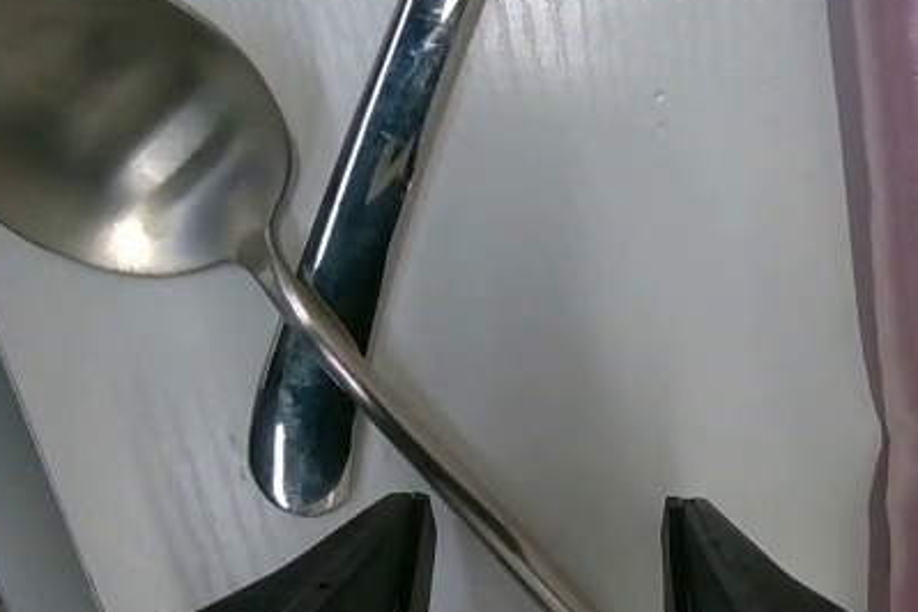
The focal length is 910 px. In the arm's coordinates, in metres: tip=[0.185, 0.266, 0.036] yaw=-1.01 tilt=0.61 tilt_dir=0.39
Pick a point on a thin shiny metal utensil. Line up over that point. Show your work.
Thin shiny metal utensil: pixel (106, 125)
Going straight down, the gripper lands at: (535, 472)
Error right in the image ≈ -0.064 m
Error up in the image ≈ 0.062 m
Image right, in the arm's axes = (cos(yaw), sin(yaw)) = (cos(-1.01), sin(-1.01)) = (0.532, -0.847)
Image up, in the arm's axes = (-sin(yaw), cos(yaw)) = (0.847, 0.532)
Move = error right · image right + error up · image up = -0.064 · (0.532, -0.847) + 0.062 · (0.847, 0.532) = (0.018, 0.087) m
Target = tip + move = (0.185, 0.266) + (0.018, 0.087) = (0.203, 0.353) m
Length of the move = √(0.018² + 0.087²) = 0.089 m
Already lined up (within 0.02 m)? 0.089 ≥ 0.02, so no
